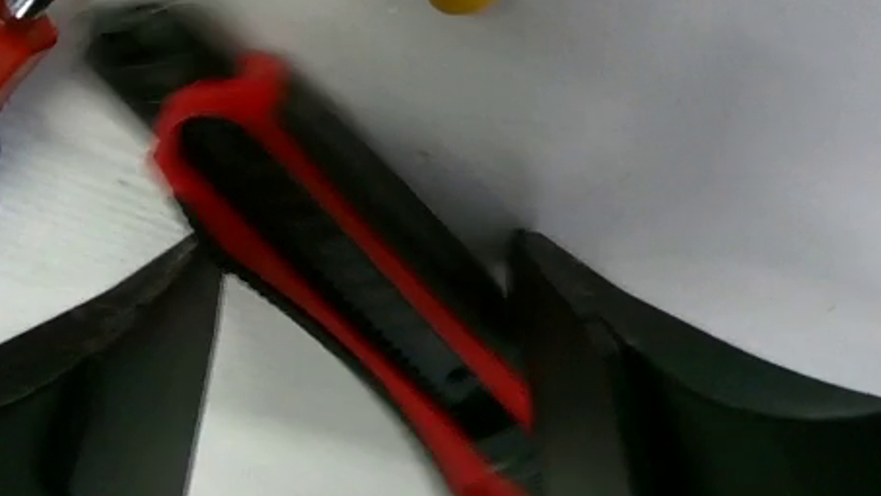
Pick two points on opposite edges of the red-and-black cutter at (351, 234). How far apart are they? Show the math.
Real span ≈ 3.1 cm
Edge pixels: (277, 306), (405, 184)
Span in the image = sqrt((405 - 277)^2 + (306 - 184)^2) = 177 px
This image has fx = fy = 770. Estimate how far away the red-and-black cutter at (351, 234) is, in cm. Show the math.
Depth = focal length * real span / span in the image = 770 * 3.1 / 177 = 13.5 cm
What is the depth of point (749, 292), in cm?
15.5
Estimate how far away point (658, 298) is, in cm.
15.6
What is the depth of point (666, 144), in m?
0.134
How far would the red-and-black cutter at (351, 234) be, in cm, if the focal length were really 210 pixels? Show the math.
Depth = focal length * real span / span in the image = 210 * 3.1 / 177 = 3.7 cm
